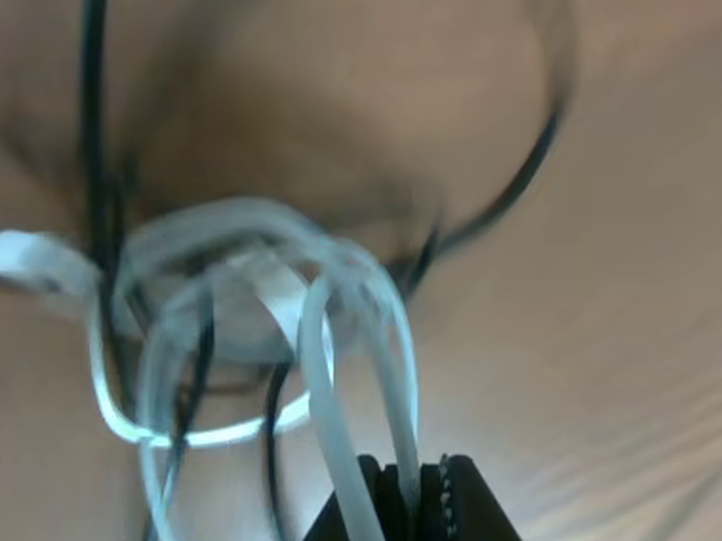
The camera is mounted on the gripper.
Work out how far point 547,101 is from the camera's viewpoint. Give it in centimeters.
~26cm
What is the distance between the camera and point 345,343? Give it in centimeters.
~23cm
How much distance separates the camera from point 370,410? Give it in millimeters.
~232mm
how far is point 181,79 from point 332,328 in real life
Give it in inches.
~4in
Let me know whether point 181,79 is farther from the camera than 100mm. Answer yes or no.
yes
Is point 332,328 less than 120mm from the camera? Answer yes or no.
no
